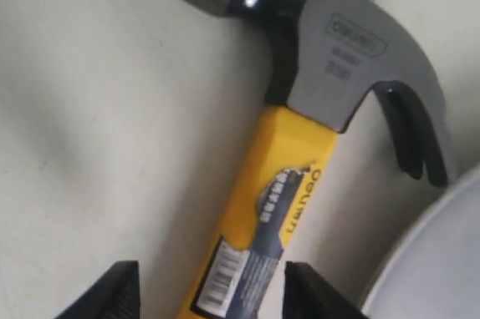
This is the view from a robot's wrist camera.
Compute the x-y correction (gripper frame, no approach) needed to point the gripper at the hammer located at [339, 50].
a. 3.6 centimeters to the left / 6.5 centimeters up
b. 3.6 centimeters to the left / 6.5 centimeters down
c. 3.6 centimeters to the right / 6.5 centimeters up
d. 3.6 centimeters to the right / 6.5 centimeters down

c. 3.6 centimeters to the right / 6.5 centimeters up

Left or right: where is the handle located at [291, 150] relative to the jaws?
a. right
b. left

a. right

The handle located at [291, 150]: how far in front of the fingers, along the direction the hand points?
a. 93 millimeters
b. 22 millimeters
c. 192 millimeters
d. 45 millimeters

b. 22 millimeters

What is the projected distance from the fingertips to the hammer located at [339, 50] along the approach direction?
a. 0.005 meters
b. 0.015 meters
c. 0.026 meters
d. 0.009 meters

c. 0.026 meters

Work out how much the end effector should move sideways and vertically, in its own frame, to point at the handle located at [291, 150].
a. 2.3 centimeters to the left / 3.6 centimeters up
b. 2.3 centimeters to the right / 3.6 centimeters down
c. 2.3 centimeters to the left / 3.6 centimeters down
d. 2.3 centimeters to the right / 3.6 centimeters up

d. 2.3 centimeters to the right / 3.6 centimeters up

